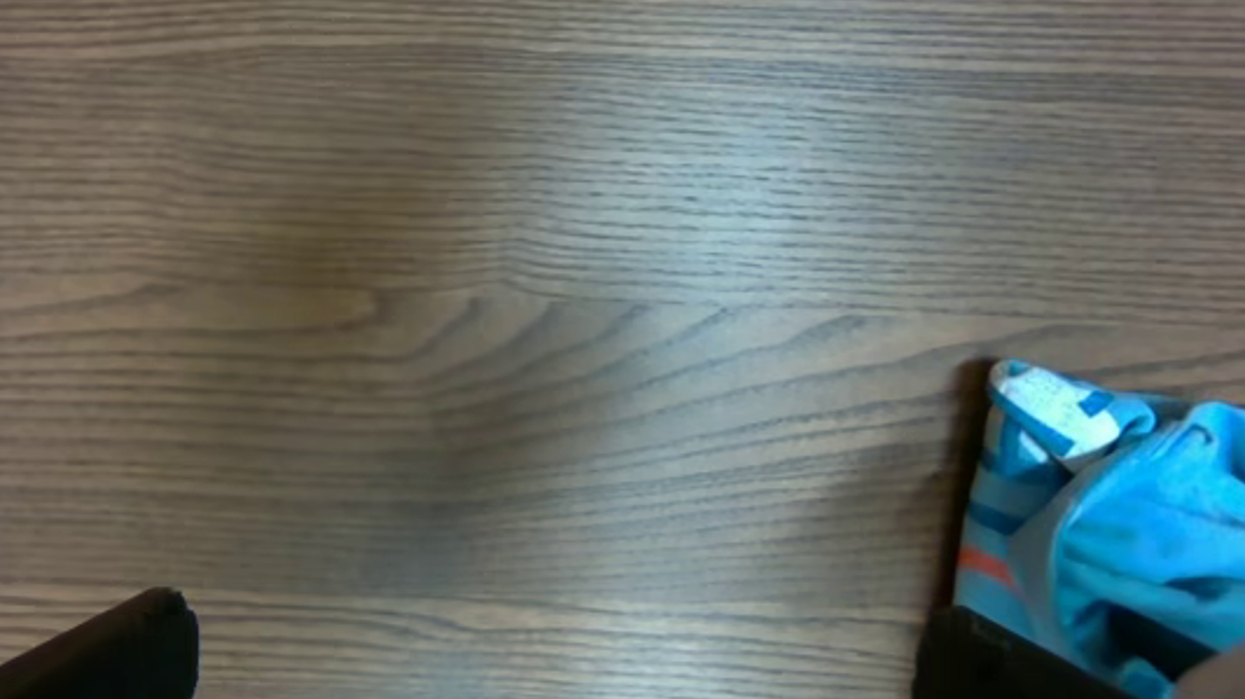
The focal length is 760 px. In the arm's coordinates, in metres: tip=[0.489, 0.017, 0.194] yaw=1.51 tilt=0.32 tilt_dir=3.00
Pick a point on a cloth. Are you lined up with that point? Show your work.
Cloth: pixel (1136, 501)
Where the gripper would land: (544, 382)
Gap right in the picture ≈ 0.202 m
Gap up in the picture ≈ -0.034 m
Picture right, in the arm's axes = (cos(yaw), sin(yaw)) = (cos(1.51), sin(1.51)) = (0.061, 0.998)
Picture up, in the arm's axes = (-sin(yaw), cos(yaw)) = (-0.998, 0.061)
Move = gap right * picture right + gap up * picture up = 0.202 * (0.061, 0.998) + (-0.034) * (-0.998, 0.061) = (0.046, 0.200) m
Goal = tip + move = (0.489, 0.017) + (0.046, 0.200) = (0.535, 0.217) m
Distance to move = sqrt(0.046^2 + 0.200^2) = 0.205 m
Lined up (within 0.02 m)? 0.205 >= 0.02, so no
